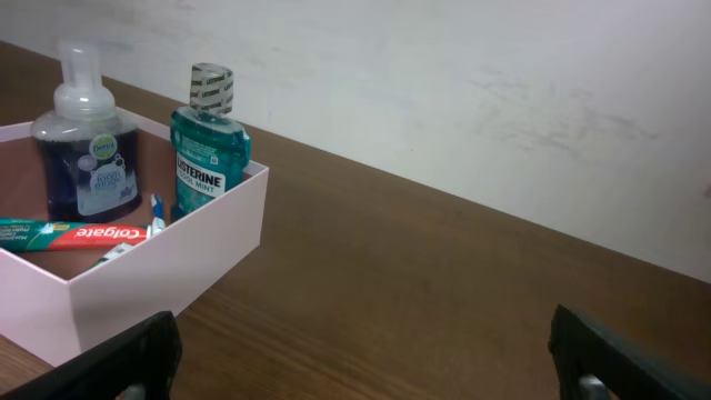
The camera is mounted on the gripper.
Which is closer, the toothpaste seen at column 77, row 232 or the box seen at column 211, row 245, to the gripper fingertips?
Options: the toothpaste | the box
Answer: the box
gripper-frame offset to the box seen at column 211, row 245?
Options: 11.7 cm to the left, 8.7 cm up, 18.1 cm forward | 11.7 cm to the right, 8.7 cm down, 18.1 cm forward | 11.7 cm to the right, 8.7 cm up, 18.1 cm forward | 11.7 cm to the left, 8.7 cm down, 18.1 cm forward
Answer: 11.7 cm to the left, 8.7 cm down, 18.1 cm forward
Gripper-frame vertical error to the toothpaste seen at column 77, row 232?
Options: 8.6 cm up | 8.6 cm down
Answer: 8.6 cm down
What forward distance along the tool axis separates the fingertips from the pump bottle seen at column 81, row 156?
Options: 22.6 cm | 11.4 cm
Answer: 22.6 cm
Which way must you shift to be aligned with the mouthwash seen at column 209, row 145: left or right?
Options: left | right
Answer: left
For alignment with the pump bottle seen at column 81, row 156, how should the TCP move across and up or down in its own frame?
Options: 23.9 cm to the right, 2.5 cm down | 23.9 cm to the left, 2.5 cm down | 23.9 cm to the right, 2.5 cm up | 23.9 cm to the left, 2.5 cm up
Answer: 23.9 cm to the left, 2.5 cm down
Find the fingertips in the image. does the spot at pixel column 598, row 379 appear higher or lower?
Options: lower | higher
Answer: lower
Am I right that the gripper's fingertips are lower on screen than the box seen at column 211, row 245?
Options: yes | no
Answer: yes
